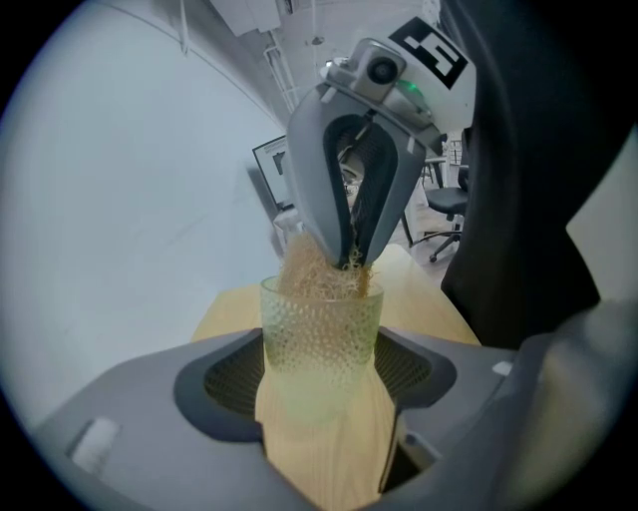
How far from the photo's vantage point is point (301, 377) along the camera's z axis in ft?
0.223

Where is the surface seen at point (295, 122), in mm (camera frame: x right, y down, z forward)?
(-12, -73, 65)

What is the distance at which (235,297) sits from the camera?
43.5 cm

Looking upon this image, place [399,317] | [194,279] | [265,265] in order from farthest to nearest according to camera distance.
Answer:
[265,265] > [194,279] > [399,317]

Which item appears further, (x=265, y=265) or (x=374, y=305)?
(x=265, y=265)

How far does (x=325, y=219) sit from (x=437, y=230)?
2137 millimetres

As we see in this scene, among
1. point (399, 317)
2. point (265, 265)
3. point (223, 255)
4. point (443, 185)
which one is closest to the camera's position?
point (399, 317)

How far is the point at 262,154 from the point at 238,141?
0.275 metres

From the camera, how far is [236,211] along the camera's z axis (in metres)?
0.714

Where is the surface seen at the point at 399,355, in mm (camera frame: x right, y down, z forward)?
(40, 50, 61)

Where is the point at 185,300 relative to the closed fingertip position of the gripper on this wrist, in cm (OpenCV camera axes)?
(-40.1, 8.1, 24.1)

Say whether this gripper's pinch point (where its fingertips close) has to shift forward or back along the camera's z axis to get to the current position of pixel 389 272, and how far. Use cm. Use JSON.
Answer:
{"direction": "forward", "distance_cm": 20.8}

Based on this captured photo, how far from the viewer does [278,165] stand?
2.846ft

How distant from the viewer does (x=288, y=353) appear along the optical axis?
6.7 centimetres

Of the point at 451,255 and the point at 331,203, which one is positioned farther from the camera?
the point at 451,255

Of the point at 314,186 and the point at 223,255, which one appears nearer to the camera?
the point at 314,186

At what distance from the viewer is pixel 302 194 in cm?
7.5

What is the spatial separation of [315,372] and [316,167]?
10.8 centimetres

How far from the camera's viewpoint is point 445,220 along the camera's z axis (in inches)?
66.07

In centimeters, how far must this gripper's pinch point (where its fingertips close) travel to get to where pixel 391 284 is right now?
23.0

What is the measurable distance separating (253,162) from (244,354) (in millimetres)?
1338

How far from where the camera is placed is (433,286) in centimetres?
24.6

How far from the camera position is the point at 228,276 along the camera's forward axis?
1.844 ft

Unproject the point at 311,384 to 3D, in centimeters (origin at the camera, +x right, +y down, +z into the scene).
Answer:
(-0.4, 7.2, 6.9)

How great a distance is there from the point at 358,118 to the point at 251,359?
15.4cm

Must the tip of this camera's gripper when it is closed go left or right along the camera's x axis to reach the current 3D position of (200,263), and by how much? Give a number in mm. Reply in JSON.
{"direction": "left", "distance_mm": 413}
